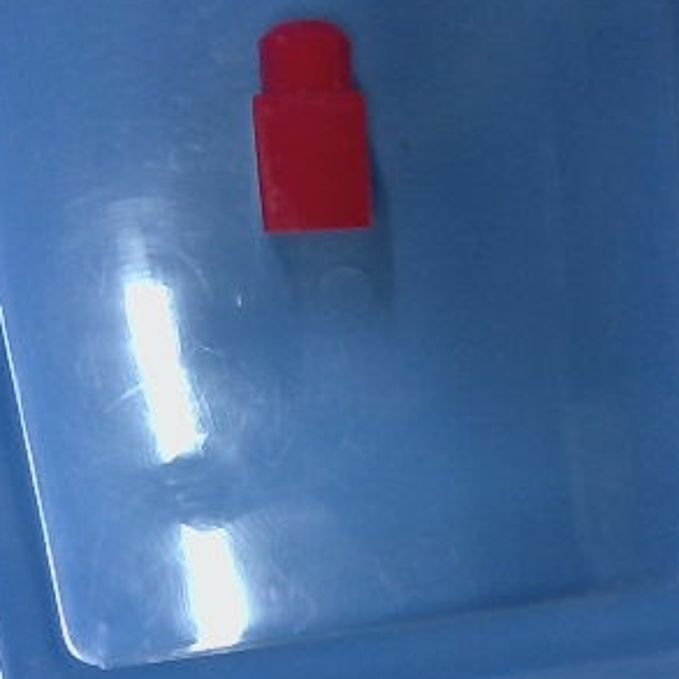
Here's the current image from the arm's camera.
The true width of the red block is 30 millimeters.
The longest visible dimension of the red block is 59 millimeters.
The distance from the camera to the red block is 294 millimeters.
